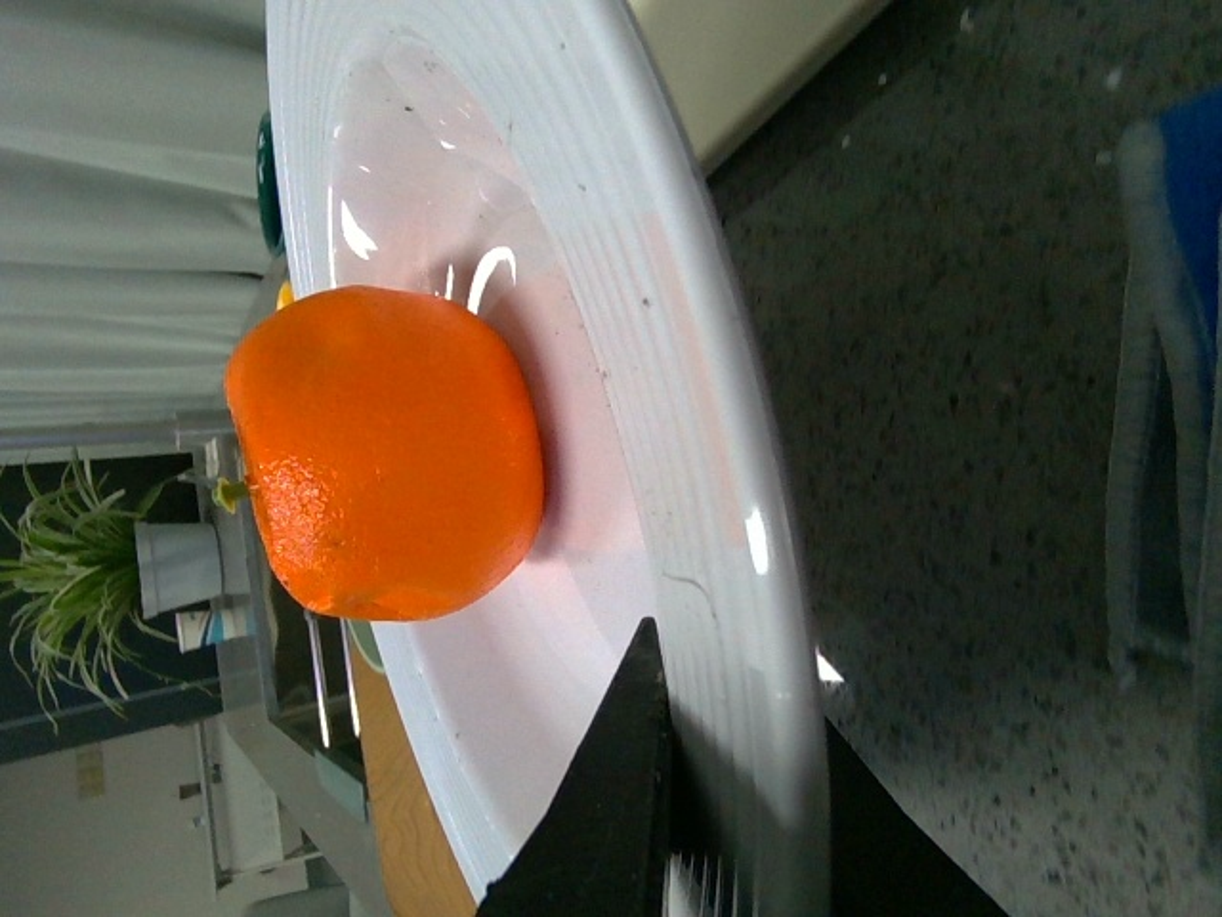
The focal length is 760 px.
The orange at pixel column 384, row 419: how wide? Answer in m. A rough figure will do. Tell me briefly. Something like 0.05m.
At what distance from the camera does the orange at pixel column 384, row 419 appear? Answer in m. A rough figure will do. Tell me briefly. Close to 0.13m.
